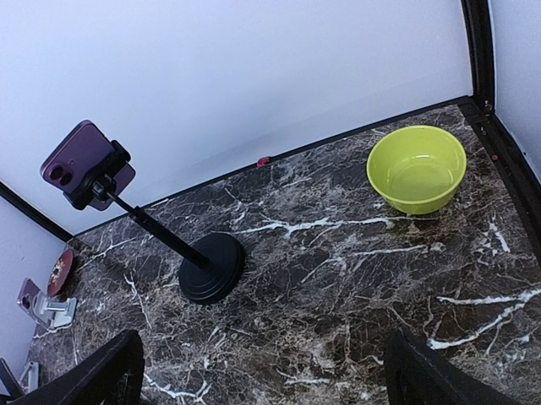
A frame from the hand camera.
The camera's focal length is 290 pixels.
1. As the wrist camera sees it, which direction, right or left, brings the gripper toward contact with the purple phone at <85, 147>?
Left
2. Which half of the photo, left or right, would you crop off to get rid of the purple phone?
Left
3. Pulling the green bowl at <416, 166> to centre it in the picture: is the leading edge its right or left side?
Left
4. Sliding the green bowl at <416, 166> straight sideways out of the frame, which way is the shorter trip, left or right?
Right
